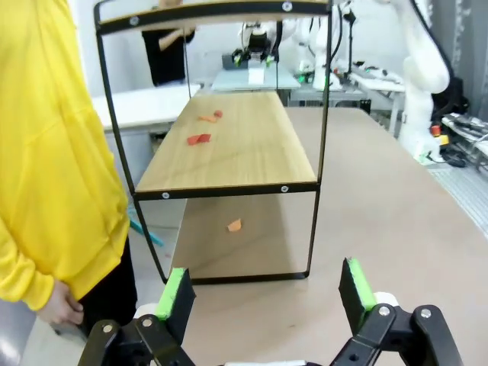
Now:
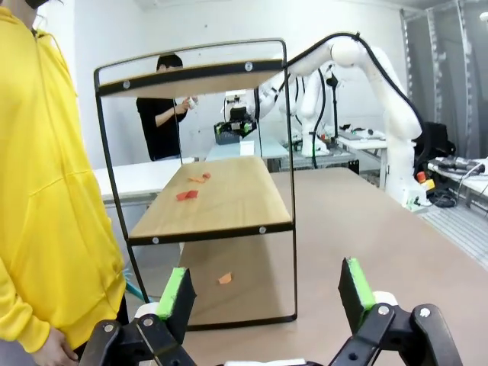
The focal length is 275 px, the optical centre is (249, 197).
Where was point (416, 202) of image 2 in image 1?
[428, 156]
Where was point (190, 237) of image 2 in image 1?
[203, 193]
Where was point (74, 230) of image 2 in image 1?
[75, 174]
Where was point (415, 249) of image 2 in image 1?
[427, 212]
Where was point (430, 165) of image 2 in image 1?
[445, 119]
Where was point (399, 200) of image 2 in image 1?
[412, 152]
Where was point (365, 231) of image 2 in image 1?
[379, 184]
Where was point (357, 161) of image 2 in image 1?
[369, 100]
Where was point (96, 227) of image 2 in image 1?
[98, 167]
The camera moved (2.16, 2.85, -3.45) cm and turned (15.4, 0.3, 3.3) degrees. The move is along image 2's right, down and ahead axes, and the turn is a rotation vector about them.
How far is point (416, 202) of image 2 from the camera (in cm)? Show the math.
Same point in image 1: (428, 156)
Lens distortion: too large to triangulate
Depth by eye ≈ 92.9 cm
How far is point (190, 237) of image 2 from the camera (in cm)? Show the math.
Same point in image 1: (203, 193)
Lens distortion: small
With the camera's turn undone = (203, 193) rotated by (-15.4, -0.3, -3.3) degrees = (202, 271)
Parallax in y = 271 - 237 = 34 px
Pixels from centre = 271 - 197 = 74 px
Depth = (focal length · move down - pixels from centre · move ahead) / parallax = (275 · 2.85 - 74 · (-3.45)) / 34 = (783.75 - (-255.3)) / 34 = 1039.05 / 34 = 30.6 cm
